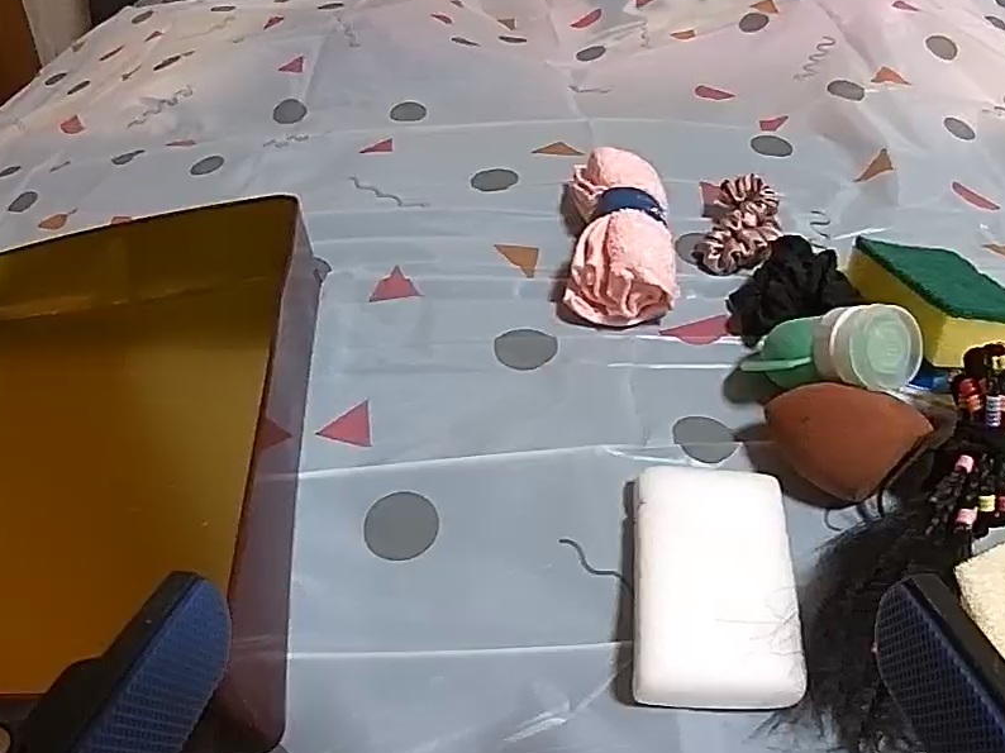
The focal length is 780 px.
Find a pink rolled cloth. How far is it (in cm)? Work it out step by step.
Position in the image: (618, 257)
Edges: (575, 235), (673, 241)
Size in pixels = √((673 - 575)² + (241 - 235)²) = 98 px
Actual size ≈ 5.0 cm
Depth = focal length × actual size / size in pixels = 780 × 5.0 / 98 = 39.8 cm
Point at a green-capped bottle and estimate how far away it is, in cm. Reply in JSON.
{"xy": [849, 346], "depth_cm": 29.9}
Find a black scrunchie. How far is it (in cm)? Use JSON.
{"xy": [792, 282], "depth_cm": 36.6}
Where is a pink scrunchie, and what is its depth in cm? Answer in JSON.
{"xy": [736, 222], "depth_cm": 42.3}
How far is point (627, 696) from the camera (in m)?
0.246
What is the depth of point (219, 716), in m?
0.203
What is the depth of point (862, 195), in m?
0.478
